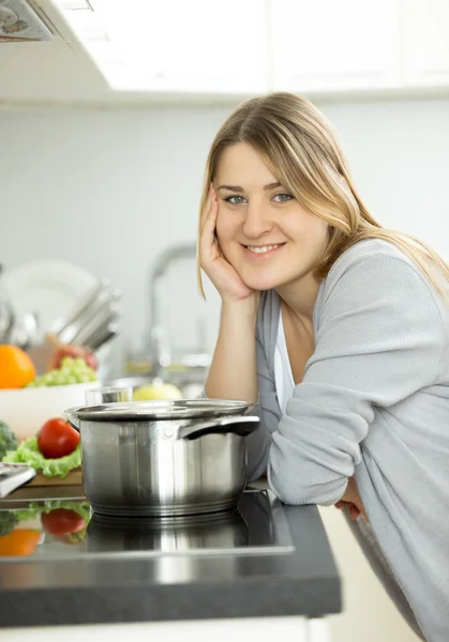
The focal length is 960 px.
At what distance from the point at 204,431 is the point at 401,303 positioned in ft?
1.10

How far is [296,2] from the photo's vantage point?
3258 mm

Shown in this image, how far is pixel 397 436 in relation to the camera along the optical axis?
51.3 inches

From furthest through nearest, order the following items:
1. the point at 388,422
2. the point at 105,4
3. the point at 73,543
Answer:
1. the point at 105,4
2. the point at 388,422
3. the point at 73,543

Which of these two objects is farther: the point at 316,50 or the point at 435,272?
the point at 316,50

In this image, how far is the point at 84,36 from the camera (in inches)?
68.6

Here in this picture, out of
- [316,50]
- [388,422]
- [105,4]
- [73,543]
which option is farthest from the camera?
[316,50]

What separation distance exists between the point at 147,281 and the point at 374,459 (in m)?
2.52

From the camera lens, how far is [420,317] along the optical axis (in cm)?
125

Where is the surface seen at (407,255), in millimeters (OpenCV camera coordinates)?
(249, -90, 1307)

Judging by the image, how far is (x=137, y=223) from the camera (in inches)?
148

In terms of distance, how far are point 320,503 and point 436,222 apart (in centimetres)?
274

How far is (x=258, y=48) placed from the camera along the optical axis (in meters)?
3.25

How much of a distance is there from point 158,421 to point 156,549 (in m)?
0.17

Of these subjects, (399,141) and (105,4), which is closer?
(105,4)

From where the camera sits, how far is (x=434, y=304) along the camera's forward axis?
1.27 metres

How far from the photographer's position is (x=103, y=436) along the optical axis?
43.9 inches

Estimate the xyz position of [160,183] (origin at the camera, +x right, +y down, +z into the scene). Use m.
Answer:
(-0.25, -0.54, 3.78)

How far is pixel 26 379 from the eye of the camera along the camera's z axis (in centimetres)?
175

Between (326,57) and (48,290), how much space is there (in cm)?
127

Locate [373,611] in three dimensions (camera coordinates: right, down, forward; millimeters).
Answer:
(290, 567, 1870)

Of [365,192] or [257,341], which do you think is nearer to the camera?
[257,341]

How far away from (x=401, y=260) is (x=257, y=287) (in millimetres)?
331
